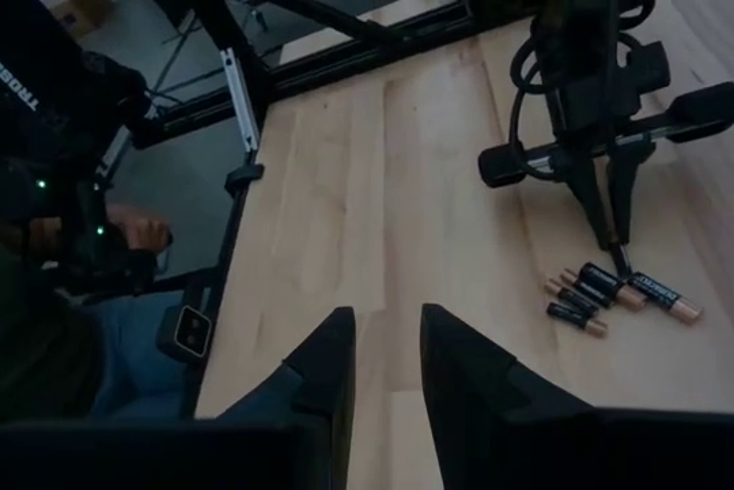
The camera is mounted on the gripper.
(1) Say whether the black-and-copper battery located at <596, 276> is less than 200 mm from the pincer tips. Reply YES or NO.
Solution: NO
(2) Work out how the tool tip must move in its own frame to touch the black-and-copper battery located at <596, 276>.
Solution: 189 mm right; 86 mm down; 215 mm forward
